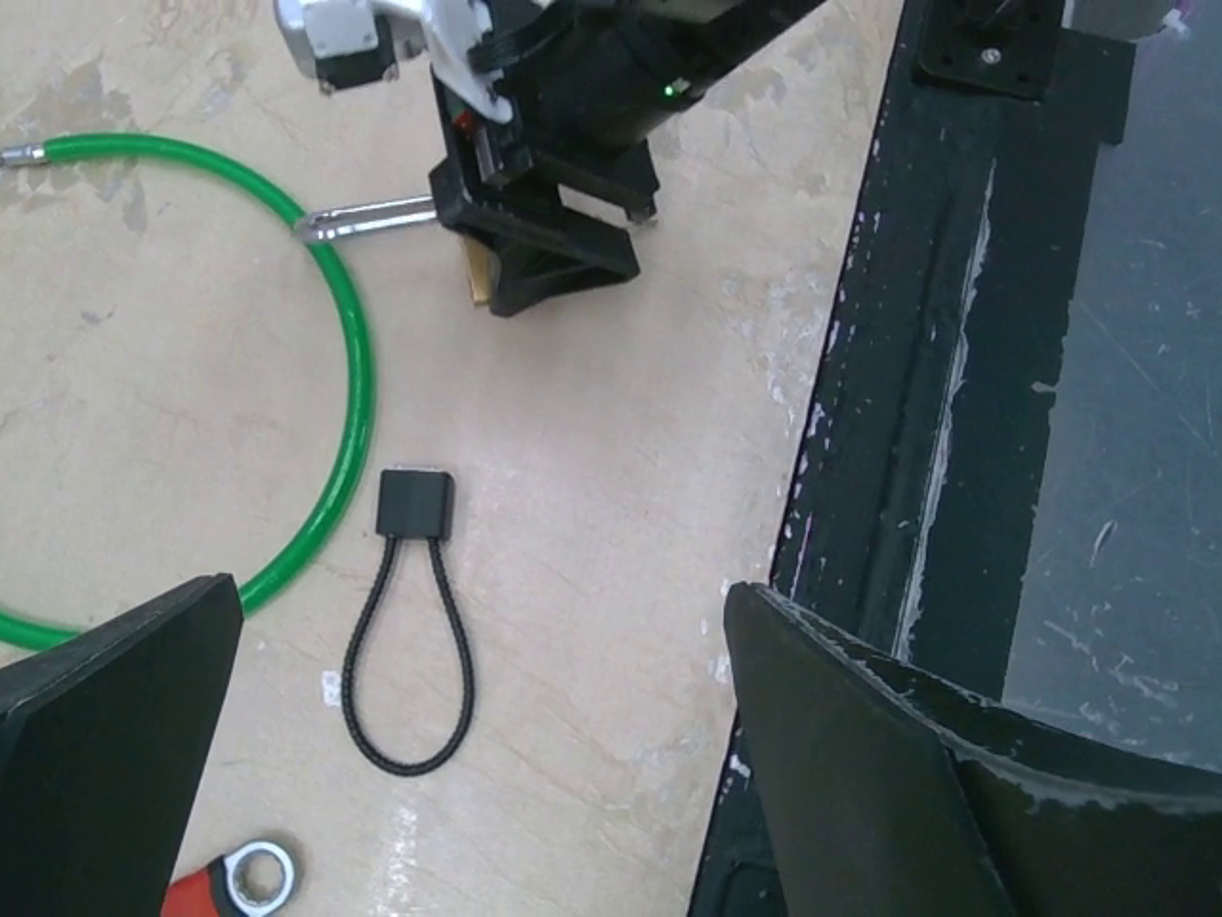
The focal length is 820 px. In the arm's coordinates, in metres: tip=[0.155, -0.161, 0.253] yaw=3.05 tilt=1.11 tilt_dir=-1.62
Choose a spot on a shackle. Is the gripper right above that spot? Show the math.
Shackle: at (367, 218)
Where the gripper would land: (533, 656)
Offset right in the picture ≈ -0.089 m
Offset up in the picture ≈ 0.225 m
Picture right, in the arm's axes = (cos(yaw), sin(yaw)) = (cos(3.05), sin(3.05)) = (-0.996, 0.091)
Picture up, in the arm's axes = (-sin(yaw), cos(yaw)) = (-0.091, -0.996)
Move = offset right · picture right + offset up · picture up = -0.089 · (-0.996, 0.091) + 0.225 · (-0.091, -0.996) = (0.068, -0.232) m
Target = tip + move = (0.155, -0.161) + (0.068, -0.232) = (0.223, -0.393) m
Distance to move = √(0.068² + (-0.232)²) = 0.242 m
Lined up (within 0.02 m)? 0.242 ≥ 0.02, so no
